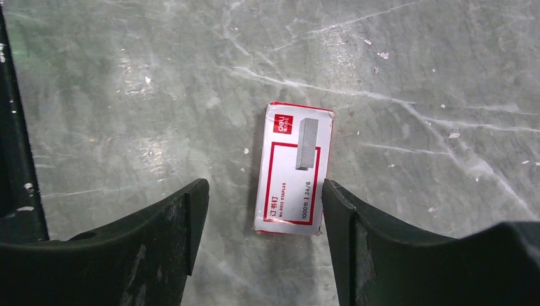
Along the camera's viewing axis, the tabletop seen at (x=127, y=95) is 0.16 m out.
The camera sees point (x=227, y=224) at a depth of 0.16 m.
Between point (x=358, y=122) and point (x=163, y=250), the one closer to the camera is point (x=163, y=250).
